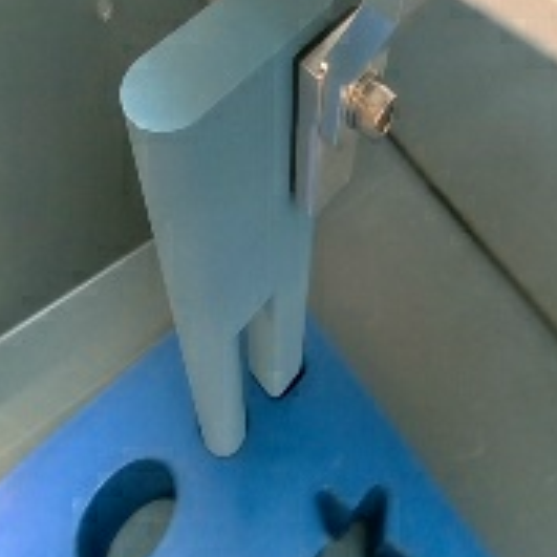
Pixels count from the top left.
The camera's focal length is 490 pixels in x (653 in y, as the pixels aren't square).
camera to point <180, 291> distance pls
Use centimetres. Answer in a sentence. From the look of it, point <180, 291> is 14.1 centimetres from the camera.
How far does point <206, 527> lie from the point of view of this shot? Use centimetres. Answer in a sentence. The estimated depth of point <206, 527> from the camera is 20.7 centimetres.
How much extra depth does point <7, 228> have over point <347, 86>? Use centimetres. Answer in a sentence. Point <7, 228> is more remote from the camera than point <347, 86> by 15.4 centimetres.
